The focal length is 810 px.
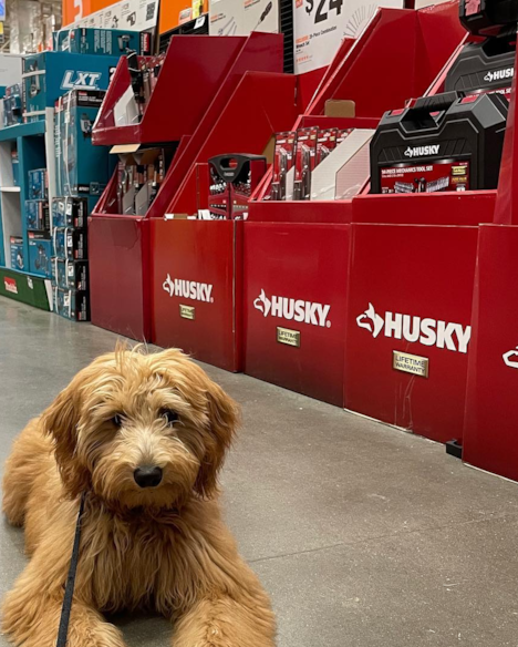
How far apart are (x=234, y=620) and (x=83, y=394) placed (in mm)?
590

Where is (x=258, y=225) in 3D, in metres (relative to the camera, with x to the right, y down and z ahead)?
(-0.01, -0.53, 4.51)

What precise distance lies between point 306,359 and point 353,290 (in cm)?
59

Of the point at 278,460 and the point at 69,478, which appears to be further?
the point at 278,460

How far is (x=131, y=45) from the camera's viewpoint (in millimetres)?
7562

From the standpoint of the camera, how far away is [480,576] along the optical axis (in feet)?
7.19

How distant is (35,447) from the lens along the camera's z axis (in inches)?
97.6

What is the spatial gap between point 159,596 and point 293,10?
4.81m

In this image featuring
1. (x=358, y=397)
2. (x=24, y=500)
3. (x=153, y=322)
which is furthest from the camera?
(x=153, y=322)

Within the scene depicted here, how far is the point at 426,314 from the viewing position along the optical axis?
3415 mm

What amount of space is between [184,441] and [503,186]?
1.73 meters

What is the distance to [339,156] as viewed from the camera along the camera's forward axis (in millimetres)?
4266

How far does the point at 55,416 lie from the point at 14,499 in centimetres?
76

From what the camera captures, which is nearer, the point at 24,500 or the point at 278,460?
the point at 24,500

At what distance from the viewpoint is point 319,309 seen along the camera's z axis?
4.08m

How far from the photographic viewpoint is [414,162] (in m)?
3.52

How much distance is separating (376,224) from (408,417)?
85 cm

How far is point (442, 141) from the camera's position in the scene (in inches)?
133

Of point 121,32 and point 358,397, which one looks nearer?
point 358,397

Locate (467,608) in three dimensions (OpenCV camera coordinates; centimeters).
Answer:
(52, 71, 200)

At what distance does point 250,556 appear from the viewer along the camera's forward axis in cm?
229

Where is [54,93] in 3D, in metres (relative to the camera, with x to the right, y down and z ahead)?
(-1.78, -1.98, 7.12)

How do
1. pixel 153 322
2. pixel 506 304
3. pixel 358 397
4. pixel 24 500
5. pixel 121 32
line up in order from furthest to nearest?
pixel 121 32 → pixel 153 322 → pixel 358 397 → pixel 506 304 → pixel 24 500
